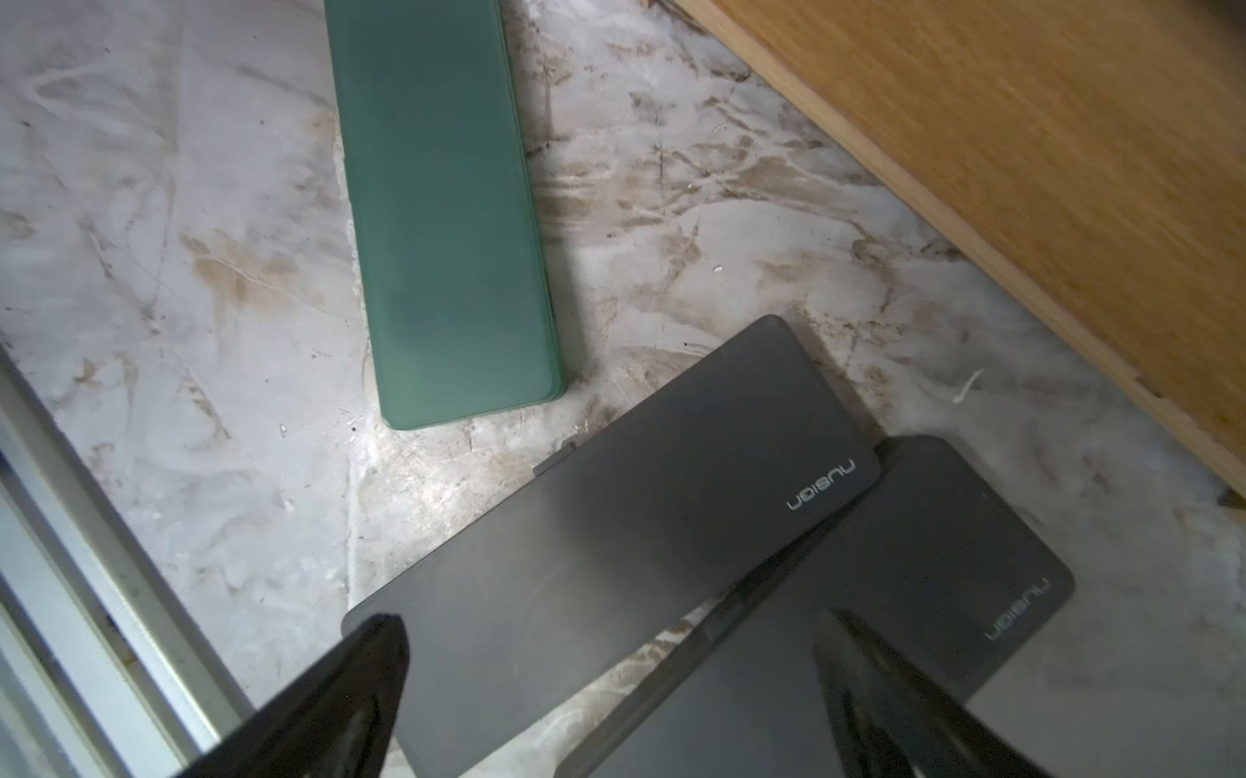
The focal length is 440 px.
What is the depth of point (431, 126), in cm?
17.7
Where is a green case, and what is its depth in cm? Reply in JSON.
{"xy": [448, 238], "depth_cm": 17.4}
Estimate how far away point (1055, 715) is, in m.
0.168
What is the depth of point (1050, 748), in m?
0.167
